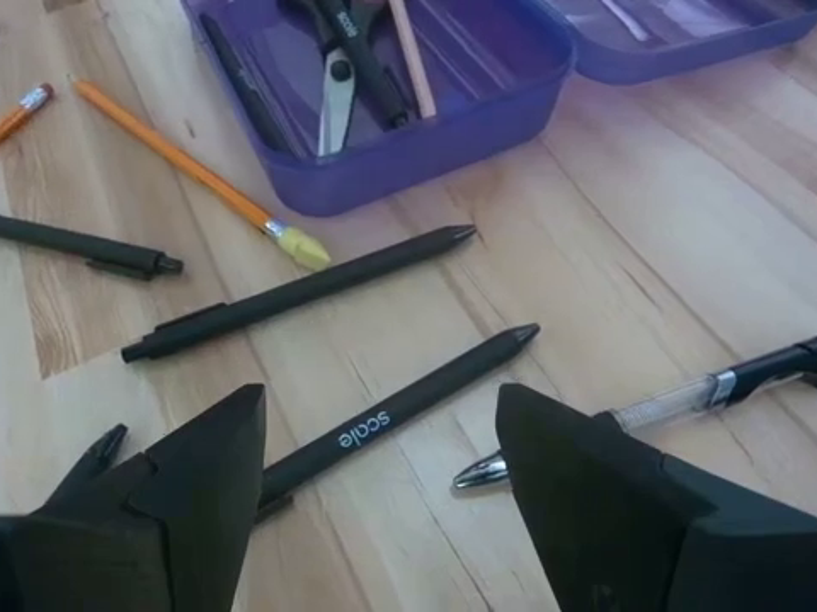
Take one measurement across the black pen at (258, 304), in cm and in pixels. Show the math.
Actual span: about 14.3 cm
Endpoints: (123, 355), (469, 226)
Span in the image = sqrt((469 - 123)^2 + (355 - 226)^2) = 369 px
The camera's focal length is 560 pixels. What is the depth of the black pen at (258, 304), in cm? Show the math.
Distance from the camera = focal length * actual span / span in the image = 560 * 14.3 / 369 = 21.7 cm
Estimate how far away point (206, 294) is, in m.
0.224
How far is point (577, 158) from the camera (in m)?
0.241
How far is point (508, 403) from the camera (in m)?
0.102
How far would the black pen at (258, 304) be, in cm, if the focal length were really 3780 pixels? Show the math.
Distance from the camera = focal length * actual span / span in the image = 3780 * 14.3 / 369 = 146.5 cm
